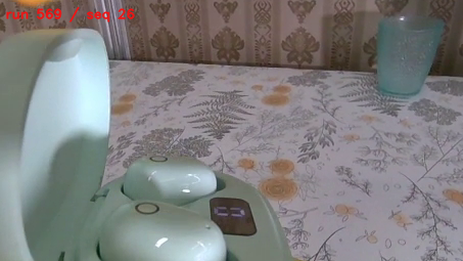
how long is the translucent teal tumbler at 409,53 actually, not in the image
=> ~11.7 centimeters
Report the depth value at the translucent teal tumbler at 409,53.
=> ~52.3 centimeters
